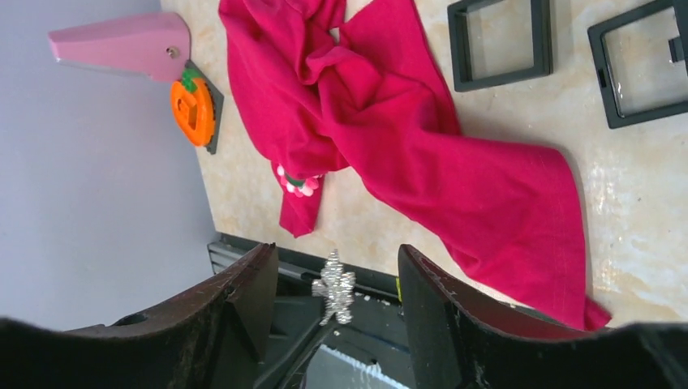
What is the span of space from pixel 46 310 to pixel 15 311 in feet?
0.134

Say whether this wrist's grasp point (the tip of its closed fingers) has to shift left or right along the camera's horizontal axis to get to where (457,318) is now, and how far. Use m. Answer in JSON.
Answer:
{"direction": "right", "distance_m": 0.027}

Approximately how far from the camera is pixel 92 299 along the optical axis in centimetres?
67.2

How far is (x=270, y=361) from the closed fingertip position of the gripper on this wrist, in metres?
0.112

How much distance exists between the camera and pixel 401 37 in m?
0.335

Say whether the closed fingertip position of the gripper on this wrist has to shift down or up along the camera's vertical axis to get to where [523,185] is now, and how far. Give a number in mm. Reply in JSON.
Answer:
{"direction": "up", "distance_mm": 29}

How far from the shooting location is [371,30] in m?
0.353

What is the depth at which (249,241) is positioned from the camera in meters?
0.685

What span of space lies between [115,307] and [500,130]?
771mm

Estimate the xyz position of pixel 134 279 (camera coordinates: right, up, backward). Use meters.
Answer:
(-0.436, -0.173, -0.722)

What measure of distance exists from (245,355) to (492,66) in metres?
0.283

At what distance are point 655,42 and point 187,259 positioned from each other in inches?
32.93

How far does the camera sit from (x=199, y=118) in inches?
24.78

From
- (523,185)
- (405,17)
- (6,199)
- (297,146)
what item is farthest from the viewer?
(6,199)

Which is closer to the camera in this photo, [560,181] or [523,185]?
[560,181]

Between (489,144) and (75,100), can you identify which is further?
(75,100)

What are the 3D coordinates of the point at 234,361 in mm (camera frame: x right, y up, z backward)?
(-28, -42, -89)

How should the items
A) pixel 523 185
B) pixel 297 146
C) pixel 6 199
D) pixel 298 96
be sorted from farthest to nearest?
pixel 6 199, pixel 297 146, pixel 298 96, pixel 523 185

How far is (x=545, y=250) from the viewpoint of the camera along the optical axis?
28.8cm

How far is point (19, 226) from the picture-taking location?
1.955 ft

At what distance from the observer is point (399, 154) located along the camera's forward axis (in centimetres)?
33.7

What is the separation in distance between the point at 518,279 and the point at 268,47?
346 millimetres

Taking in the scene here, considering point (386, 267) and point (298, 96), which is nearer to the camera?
point (298, 96)

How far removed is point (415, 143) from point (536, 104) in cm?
9.7

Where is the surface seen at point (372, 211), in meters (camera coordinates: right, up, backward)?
(0.034, -0.017, -0.426)

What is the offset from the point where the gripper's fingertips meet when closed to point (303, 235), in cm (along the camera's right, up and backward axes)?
(-5.8, -3.7, -37.9)

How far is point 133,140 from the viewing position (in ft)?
2.338
